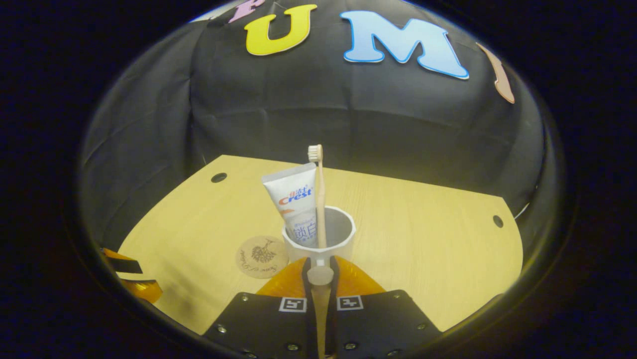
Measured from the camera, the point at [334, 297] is 7.3 cm away.
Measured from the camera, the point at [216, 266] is 20.6 cm away.
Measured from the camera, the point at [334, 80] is 34.8 cm away.
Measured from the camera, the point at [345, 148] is 45.7 cm away.
